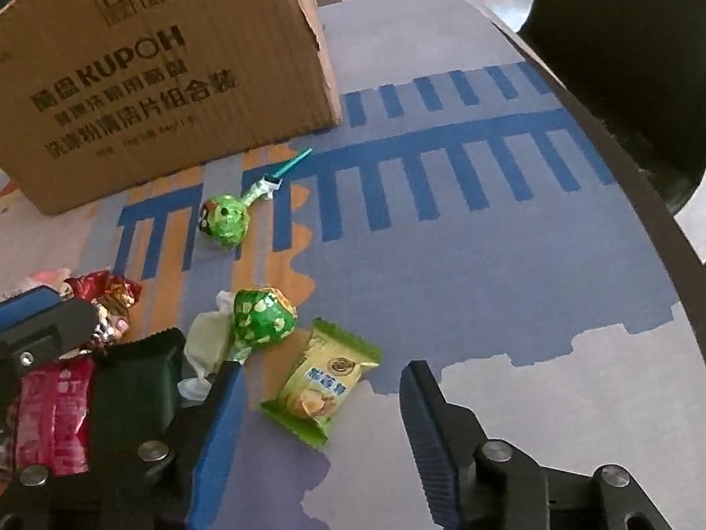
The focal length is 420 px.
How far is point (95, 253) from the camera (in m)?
0.231
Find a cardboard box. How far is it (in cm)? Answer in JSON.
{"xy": [173, 47], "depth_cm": 17.7}
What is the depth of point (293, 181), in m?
0.220
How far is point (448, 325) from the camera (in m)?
0.154
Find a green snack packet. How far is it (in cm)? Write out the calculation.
Position in the image: (335, 359)
Endpoints: (291, 431), (351, 334)
Size in the image = √((351 − 291)² + (431 − 334)²) = 114 px
Actual size ≈ 4.2 cm
Distance = focal length × actual size ÷ size in the image = 420 × 4.2 ÷ 114 = 15.5 cm
